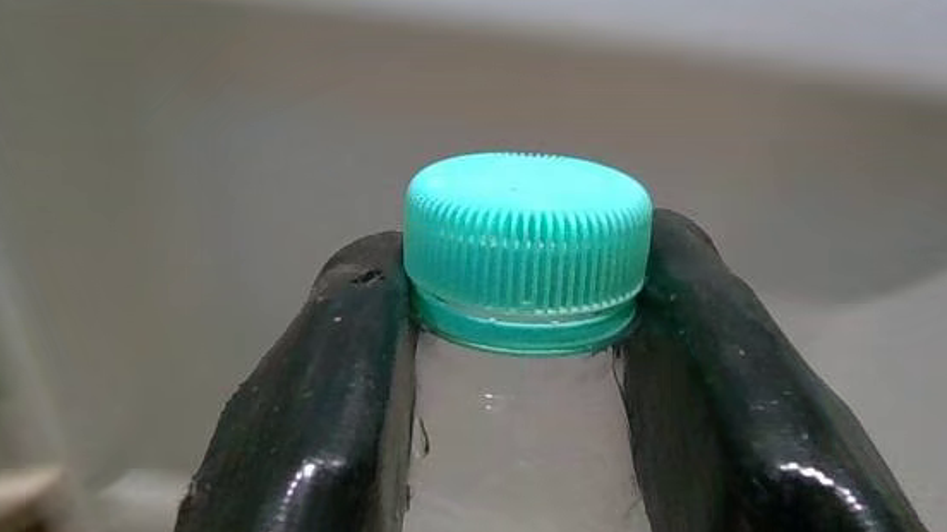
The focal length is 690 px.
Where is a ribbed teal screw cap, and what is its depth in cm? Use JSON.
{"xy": [524, 246], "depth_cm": 7.2}
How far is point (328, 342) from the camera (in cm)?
6.7
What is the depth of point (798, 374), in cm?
6.3
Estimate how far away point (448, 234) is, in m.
0.075
